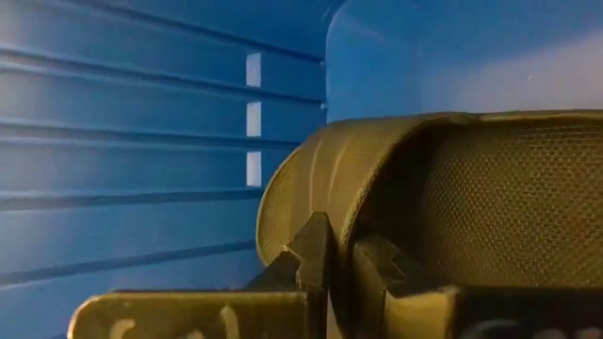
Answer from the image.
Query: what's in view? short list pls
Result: blue ribbed plastic bin, olive-brown mesh-lined item, gripper fingers
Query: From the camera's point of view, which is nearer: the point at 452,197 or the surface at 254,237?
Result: the point at 452,197
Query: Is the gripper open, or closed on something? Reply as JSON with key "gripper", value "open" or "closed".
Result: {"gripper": "closed"}
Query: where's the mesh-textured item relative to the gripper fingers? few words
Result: its edge is between the fingers
